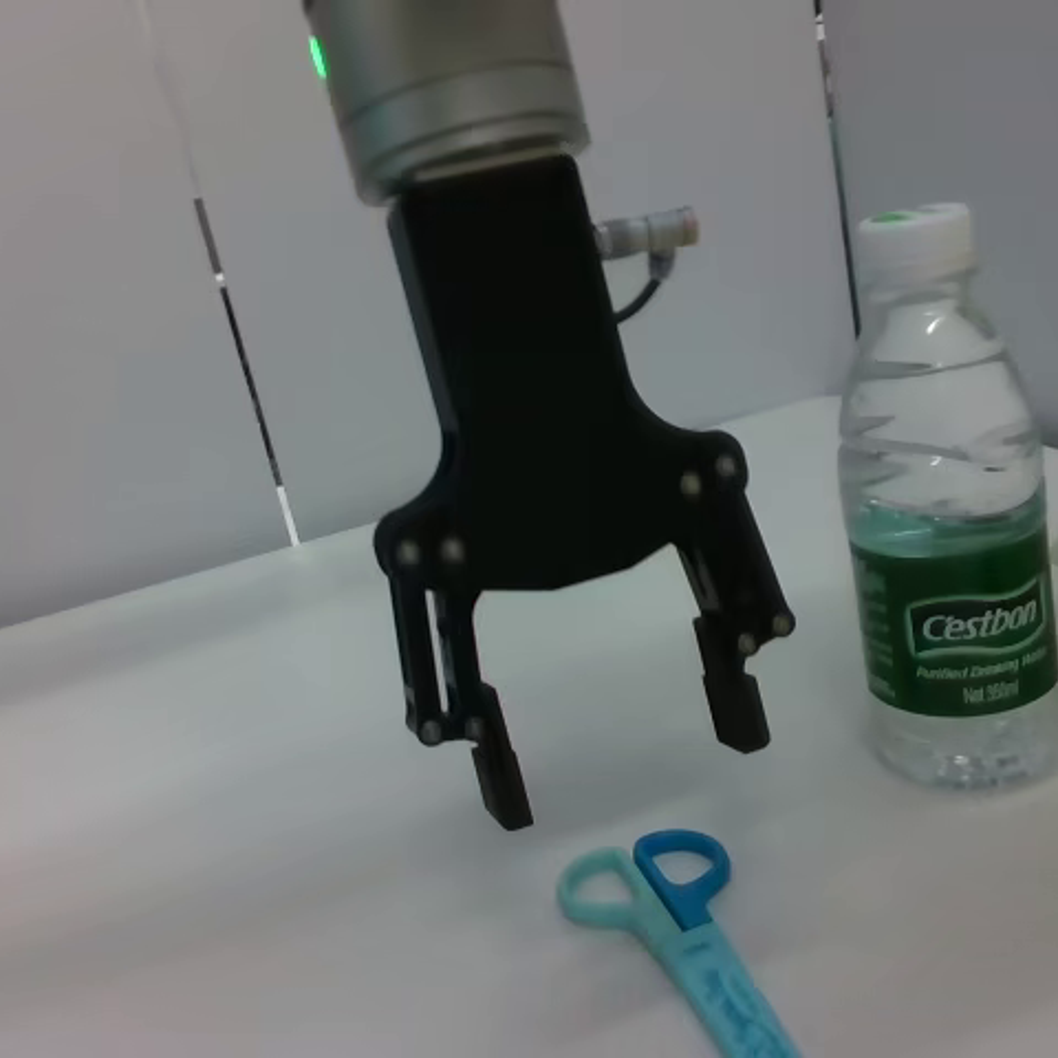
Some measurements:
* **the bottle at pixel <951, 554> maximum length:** 17.6 cm.
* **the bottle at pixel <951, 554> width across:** 5.8 cm.
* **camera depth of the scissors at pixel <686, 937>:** 36.9 cm.
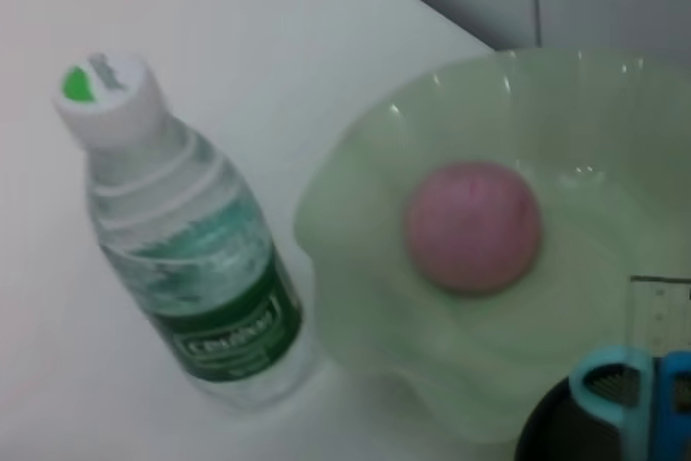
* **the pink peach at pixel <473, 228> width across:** 6.4 cm.
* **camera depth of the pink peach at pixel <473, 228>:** 41.6 cm.
